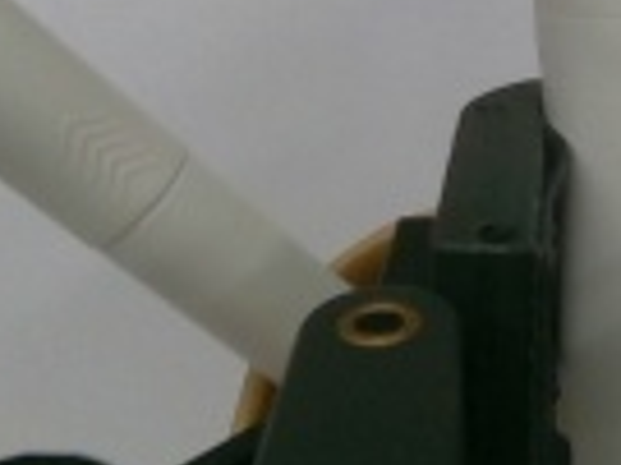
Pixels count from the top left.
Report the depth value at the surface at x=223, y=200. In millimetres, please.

Approx. 100 millimetres

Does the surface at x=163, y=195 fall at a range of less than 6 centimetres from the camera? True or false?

False

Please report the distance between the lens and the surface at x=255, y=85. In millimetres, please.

Approx. 235 millimetres

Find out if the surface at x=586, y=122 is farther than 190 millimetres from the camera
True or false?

False

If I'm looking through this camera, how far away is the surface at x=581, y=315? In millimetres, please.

Approx. 88 millimetres

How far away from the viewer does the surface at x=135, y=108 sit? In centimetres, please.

Approx. 9.6 centimetres

